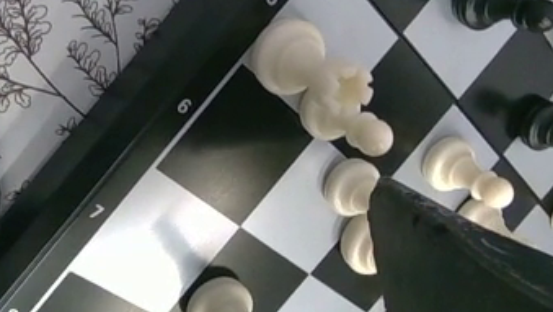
Out of the board at [190, 177] and the black pawn at [483, 0], the one positioned closer to the gripper's fingertips is the board.
Relative to the board at [190, 177], the white pawn at [451, 169] is on the right in the image.
Vertical direction of the white pawn at [451, 169] from the black pawn at [483, 0] in the frame: down
